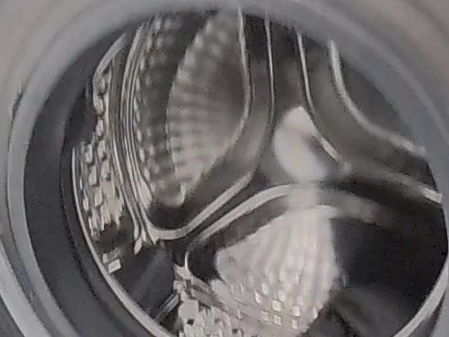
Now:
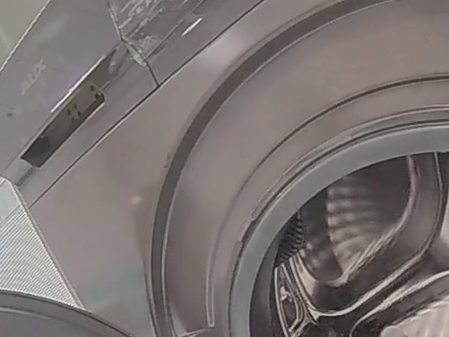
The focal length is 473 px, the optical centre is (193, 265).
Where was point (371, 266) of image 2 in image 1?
[205, 184]
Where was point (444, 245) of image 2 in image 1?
[278, 167]
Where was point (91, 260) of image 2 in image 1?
out of view
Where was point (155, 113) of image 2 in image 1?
out of view
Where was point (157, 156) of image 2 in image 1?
out of view
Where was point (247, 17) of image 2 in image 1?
out of view
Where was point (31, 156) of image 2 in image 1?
out of view
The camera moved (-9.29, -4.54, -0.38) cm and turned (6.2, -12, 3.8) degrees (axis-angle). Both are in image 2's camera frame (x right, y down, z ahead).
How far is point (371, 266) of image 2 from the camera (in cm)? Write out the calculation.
Match in image 1: (205, 184)
Lens distortion: too large to triangulate
Depth by eye ≈ 59.1 cm
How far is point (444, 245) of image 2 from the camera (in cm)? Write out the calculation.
Match in image 1: (278, 167)
Lens distortion: too large to triangulate
Depth by eye ≈ 51.7 cm
